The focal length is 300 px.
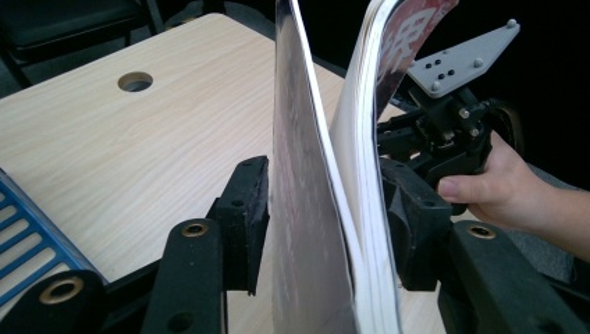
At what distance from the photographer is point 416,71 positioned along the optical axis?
0.232 meters

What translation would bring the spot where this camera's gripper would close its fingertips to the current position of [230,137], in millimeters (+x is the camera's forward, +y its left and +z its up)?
(297, 97, 49)

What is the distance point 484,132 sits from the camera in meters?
0.235

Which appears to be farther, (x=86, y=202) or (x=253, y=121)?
(x=253, y=121)

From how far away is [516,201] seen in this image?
25.0cm

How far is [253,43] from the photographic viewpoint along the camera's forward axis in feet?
1.820

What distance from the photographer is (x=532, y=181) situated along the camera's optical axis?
255mm

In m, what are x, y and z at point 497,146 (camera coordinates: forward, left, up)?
(0.253, -0.171, 0.017)

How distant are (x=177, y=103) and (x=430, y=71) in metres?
0.344

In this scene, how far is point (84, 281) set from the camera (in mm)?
59

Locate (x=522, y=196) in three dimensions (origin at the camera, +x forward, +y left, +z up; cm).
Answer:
(25.0, -19.0, -2.5)

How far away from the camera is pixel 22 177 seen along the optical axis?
13.24 inches

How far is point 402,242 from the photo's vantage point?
0.269 feet

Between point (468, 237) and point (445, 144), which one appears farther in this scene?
point (445, 144)

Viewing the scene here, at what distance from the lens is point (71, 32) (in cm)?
87.3

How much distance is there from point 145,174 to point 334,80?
33.4 cm

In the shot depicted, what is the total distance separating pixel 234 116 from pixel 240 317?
267 millimetres

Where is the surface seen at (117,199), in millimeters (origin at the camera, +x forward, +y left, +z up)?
(335, 197, -36)

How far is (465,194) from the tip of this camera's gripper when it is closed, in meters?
0.177

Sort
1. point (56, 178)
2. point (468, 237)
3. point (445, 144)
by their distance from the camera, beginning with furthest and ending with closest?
point (56, 178) → point (445, 144) → point (468, 237)

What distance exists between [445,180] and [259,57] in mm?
397

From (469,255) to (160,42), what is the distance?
0.581 metres

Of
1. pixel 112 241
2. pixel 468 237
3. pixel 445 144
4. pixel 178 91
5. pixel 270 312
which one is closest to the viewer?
pixel 468 237

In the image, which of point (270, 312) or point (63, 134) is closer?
point (270, 312)

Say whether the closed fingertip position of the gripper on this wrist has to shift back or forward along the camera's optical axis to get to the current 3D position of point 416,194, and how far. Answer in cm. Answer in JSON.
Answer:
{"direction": "back", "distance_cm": 3.1}

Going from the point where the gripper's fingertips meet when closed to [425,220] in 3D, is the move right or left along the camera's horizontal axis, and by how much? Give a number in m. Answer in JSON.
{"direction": "right", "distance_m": 0.023}

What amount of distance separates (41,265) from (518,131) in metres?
0.449
